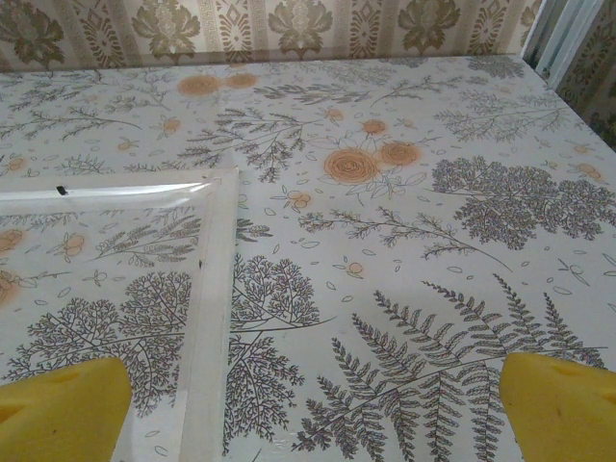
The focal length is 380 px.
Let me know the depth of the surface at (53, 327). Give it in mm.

197 mm, roughly.

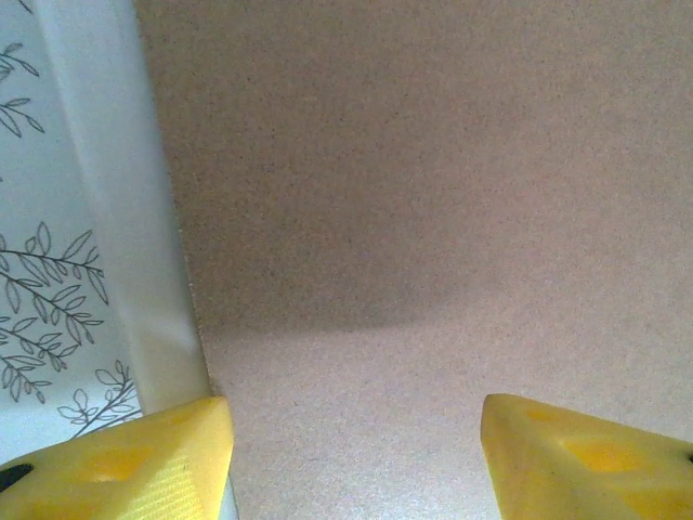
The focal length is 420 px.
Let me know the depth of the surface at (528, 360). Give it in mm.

119 mm, roughly.

